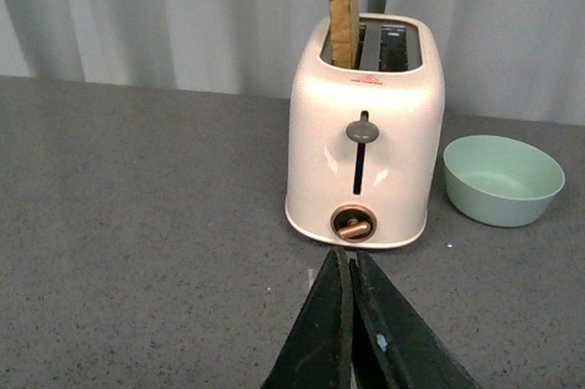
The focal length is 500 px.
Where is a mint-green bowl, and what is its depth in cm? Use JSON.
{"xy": [503, 178], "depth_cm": 55.8}
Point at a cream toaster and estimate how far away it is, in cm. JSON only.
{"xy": [363, 150], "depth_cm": 37.4}
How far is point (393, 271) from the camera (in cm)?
43.7
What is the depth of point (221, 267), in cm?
43.6
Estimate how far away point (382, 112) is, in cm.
36.6
